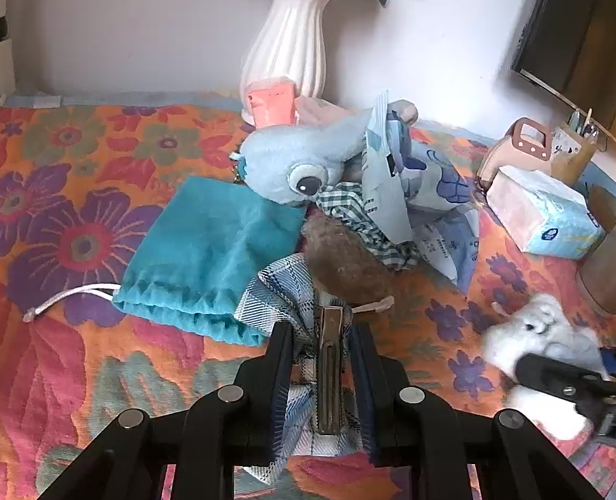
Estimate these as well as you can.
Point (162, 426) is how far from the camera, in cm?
6.7
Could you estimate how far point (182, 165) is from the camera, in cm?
24.9
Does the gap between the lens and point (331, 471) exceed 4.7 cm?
Yes.
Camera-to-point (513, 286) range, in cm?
23.4
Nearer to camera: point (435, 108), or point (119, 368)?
point (119, 368)
